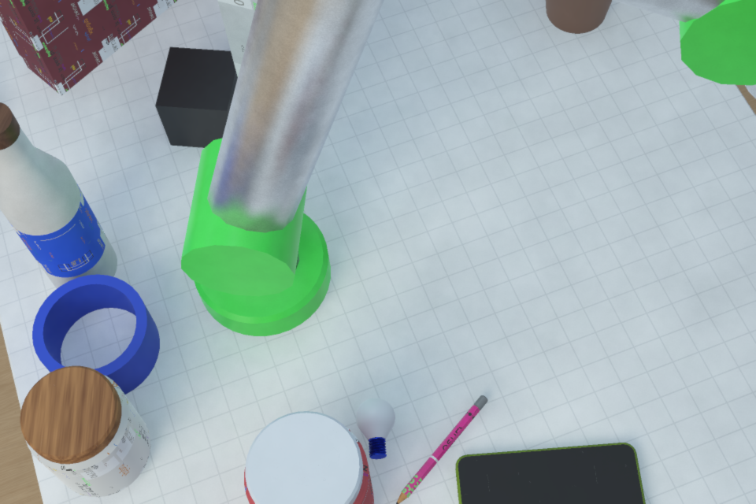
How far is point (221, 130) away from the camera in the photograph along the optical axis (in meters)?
0.996

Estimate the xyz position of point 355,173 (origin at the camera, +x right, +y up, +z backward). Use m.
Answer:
(-0.020, 0.071, -1.007)

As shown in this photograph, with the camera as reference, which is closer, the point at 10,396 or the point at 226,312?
the point at 226,312

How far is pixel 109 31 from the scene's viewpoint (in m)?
1.058

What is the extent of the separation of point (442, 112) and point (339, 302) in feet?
0.703

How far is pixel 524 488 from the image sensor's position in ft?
2.822

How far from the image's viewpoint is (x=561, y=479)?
0.862 metres

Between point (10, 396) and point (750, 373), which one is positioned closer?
point (750, 373)

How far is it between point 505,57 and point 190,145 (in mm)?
310

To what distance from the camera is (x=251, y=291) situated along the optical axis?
878 mm

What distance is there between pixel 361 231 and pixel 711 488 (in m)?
0.361

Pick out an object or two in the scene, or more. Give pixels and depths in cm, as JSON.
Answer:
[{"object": "bottle", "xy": [50, 209], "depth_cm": 83.8}, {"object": "cube", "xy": [196, 95], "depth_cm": 97.6}]

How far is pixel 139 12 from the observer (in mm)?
1075

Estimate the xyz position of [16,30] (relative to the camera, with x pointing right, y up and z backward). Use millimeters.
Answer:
(-327, 201, -1001)

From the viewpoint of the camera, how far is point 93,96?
1060 mm

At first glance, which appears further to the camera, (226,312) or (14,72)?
(14,72)

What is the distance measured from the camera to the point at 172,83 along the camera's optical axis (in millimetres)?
983

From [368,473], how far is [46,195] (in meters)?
0.317
